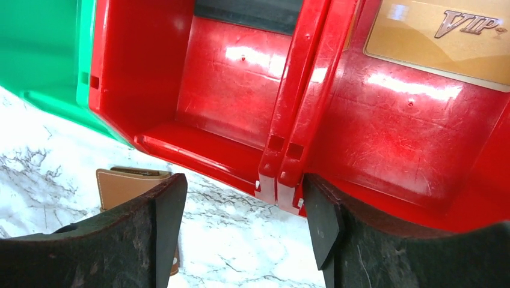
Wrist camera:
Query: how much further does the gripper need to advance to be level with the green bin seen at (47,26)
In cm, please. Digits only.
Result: 13.1
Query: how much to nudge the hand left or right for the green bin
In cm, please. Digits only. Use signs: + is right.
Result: -16.3
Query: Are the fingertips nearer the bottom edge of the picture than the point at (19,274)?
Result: no
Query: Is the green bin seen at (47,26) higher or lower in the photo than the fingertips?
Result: higher
